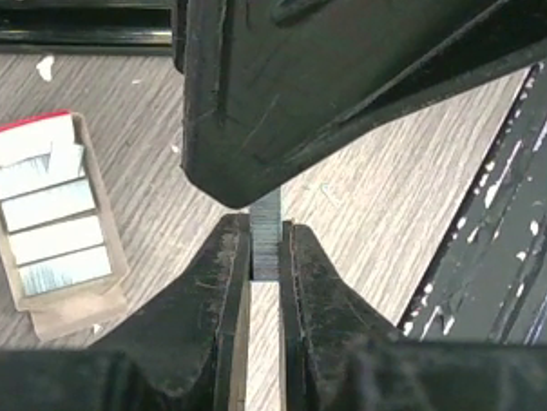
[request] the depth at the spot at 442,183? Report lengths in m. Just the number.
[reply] 0.34
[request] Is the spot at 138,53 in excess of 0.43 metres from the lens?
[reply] no
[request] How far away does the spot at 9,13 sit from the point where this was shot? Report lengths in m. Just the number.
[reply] 0.27
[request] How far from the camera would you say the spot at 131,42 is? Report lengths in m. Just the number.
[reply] 0.29
